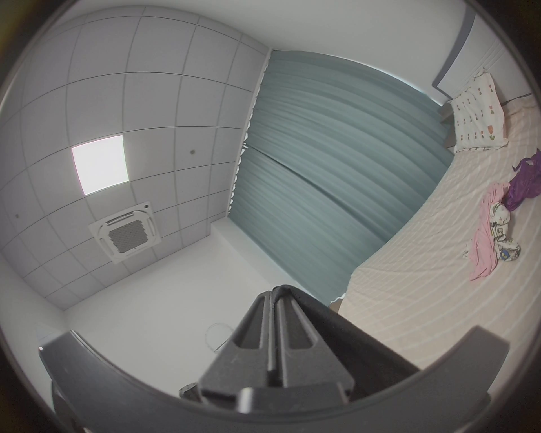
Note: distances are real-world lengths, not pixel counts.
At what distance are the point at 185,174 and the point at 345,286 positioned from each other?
3.04 meters

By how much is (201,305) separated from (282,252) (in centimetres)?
176.5

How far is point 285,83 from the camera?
1557 millimetres

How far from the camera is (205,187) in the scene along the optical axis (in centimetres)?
240.0

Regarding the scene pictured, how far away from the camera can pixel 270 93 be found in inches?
68.51

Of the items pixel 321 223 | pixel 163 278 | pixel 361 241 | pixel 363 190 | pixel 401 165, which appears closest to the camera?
pixel 401 165

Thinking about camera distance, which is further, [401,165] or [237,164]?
[237,164]

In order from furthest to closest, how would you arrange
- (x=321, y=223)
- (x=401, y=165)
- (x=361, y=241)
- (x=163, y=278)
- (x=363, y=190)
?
1. (x=163, y=278)
2. (x=321, y=223)
3. (x=361, y=241)
4. (x=363, y=190)
5. (x=401, y=165)

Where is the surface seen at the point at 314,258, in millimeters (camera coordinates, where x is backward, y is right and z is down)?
(-2296, 730, 692)

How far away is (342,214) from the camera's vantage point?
177.0 cm

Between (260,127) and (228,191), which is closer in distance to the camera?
(260,127)

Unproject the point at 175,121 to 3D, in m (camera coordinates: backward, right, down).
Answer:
(-1.352, -1.124, -1.122)

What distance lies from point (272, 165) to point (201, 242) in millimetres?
2287

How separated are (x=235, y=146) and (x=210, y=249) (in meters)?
2.18

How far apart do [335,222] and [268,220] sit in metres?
1.19

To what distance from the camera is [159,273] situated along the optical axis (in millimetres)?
2294

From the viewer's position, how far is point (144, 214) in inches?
68.01

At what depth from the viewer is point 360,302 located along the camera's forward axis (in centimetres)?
93.5

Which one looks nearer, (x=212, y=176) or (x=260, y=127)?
(x=260, y=127)

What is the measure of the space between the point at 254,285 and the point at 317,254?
1.39 metres

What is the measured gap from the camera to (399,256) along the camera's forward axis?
85.7cm

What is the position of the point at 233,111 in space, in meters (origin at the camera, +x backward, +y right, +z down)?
(-1.849, -0.537, -1.555)

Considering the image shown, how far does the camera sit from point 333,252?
6.677 ft
